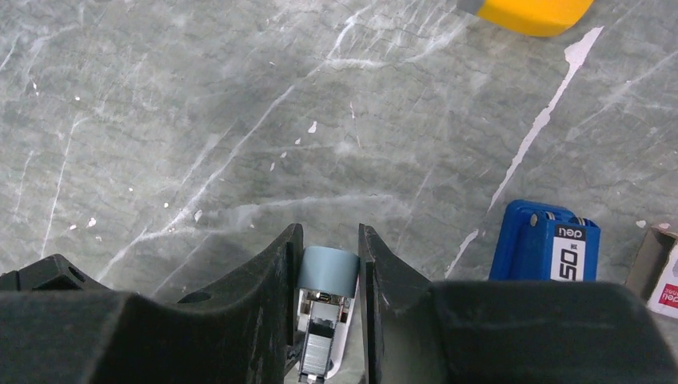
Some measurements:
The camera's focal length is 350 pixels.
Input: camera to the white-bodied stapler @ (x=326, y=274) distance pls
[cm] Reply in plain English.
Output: The camera is separated from the white-bodied stapler @ (x=326, y=274) by 13.4 cm.
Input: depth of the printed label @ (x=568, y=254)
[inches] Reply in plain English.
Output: Measured from the camera, the printed label @ (x=568, y=254) is 5.7 in away.
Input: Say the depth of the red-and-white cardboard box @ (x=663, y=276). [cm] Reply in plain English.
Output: In this image, the depth of the red-and-white cardboard box @ (x=663, y=276) is roughly 16.0 cm.
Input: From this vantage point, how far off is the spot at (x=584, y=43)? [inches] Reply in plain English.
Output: In this image, the depth of the spot at (x=584, y=43) is roughly 6.5 in.
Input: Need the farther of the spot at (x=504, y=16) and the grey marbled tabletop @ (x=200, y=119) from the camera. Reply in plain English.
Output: Checking the spot at (x=504, y=16) against the grey marbled tabletop @ (x=200, y=119), the farther from the camera turns out to be the grey marbled tabletop @ (x=200, y=119).
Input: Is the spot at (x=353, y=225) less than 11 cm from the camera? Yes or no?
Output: No
